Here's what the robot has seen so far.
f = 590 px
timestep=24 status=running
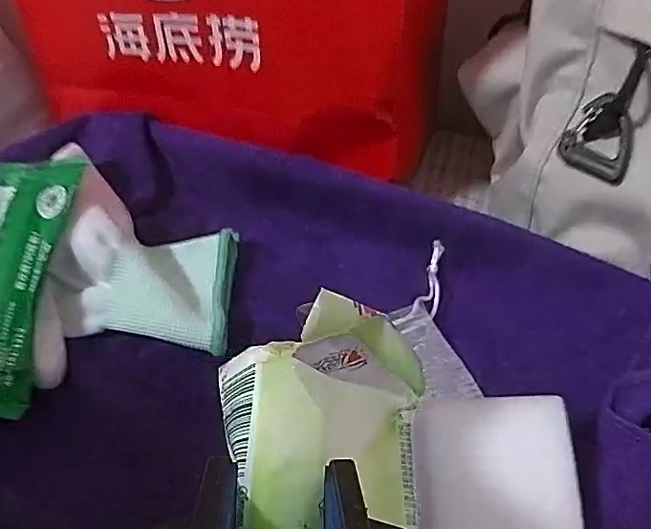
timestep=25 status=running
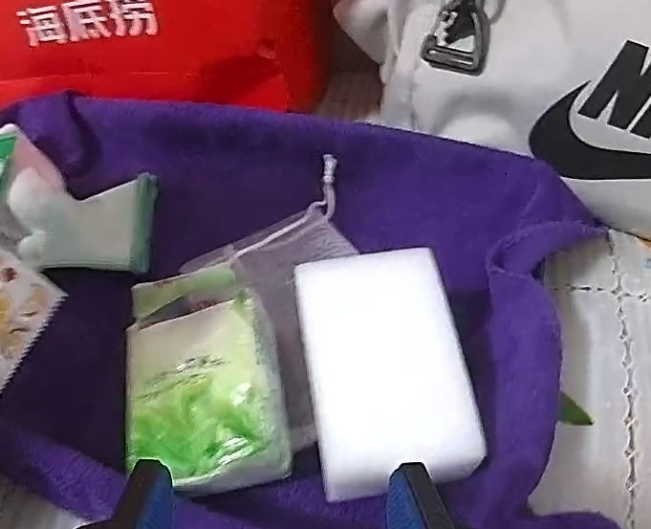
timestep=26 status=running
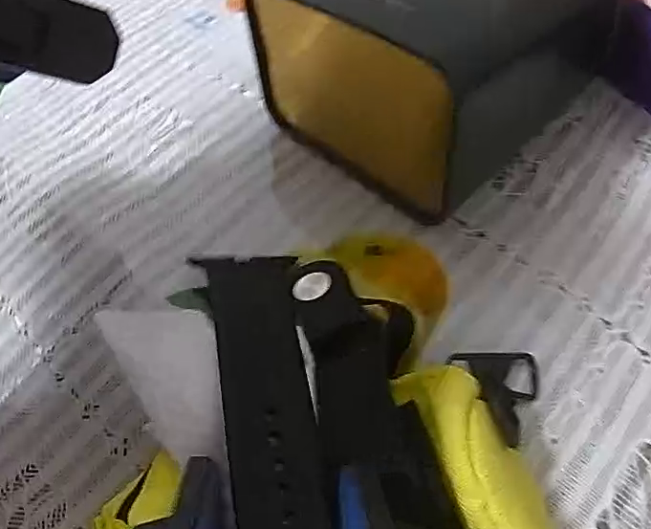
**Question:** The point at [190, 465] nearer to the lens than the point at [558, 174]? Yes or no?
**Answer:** yes

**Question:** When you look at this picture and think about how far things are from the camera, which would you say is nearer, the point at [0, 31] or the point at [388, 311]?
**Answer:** the point at [0, 31]

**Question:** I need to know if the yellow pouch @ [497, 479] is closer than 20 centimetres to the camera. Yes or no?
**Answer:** yes

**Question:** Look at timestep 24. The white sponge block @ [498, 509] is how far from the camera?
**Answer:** 16.0 centimetres

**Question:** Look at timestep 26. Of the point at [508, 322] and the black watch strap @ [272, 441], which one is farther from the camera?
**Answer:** the point at [508, 322]

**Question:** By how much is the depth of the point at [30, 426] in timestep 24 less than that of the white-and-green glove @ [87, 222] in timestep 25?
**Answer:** 6.2 centimetres

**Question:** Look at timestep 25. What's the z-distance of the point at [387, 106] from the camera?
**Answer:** 31.9 centimetres

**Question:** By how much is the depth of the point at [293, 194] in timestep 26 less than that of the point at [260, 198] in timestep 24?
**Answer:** 10.5 centimetres

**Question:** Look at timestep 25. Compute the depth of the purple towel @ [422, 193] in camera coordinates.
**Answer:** 28.7 centimetres

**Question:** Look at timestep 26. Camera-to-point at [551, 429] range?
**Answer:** 14.4 centimetres

